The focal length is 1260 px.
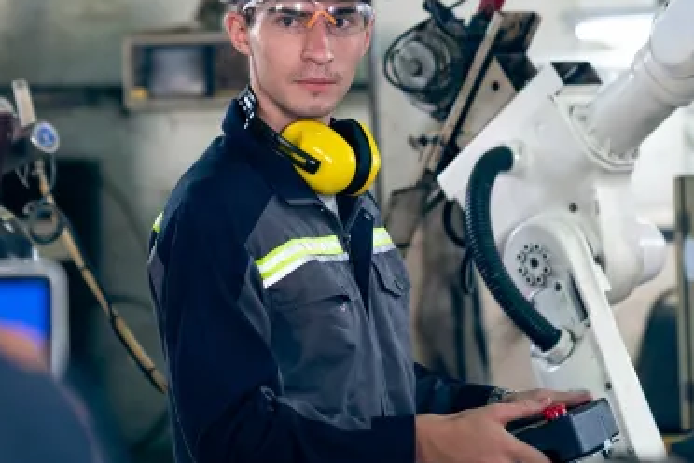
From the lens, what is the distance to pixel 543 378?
2.14 meters

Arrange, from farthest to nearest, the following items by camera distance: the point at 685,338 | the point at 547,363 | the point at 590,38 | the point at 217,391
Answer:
1. the point at 590,38
2. the point at 685,338
3. the point at 547,363
4. the point at 217,391

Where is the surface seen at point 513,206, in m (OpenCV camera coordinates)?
(0.29, -0.04, 2.21)

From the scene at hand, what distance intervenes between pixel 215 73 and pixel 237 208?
11.4 feet

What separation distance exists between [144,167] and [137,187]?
9 cm

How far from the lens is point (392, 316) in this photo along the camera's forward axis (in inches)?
71.3

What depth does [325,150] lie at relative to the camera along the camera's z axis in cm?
172

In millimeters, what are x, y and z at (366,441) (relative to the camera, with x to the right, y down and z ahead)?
(23, 255, 1542)

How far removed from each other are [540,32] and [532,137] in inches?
98.1

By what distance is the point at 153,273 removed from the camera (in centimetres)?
167

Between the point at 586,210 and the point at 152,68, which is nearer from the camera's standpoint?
the point at 586,210

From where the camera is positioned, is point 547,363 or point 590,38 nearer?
point 547,363

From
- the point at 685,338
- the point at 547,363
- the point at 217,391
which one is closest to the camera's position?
the point at 217,391

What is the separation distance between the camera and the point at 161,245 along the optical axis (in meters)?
1.65

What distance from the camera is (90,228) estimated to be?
528 centimetres

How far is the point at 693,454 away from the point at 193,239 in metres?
0.91

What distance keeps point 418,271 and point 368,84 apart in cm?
173

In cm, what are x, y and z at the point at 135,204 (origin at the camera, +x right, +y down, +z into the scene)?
(-89, -11, 528)

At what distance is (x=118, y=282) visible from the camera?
5.32 meters

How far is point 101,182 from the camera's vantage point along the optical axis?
5.29 metres

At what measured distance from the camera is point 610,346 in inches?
80.1

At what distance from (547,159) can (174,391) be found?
2.92 feet

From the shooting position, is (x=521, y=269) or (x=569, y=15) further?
(x=569, y=15)
